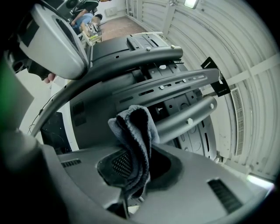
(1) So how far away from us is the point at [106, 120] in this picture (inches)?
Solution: 8.0
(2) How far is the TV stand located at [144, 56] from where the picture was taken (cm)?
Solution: 15.0
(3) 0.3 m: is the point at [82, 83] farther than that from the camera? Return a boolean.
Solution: False
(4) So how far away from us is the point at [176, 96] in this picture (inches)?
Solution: 7.0
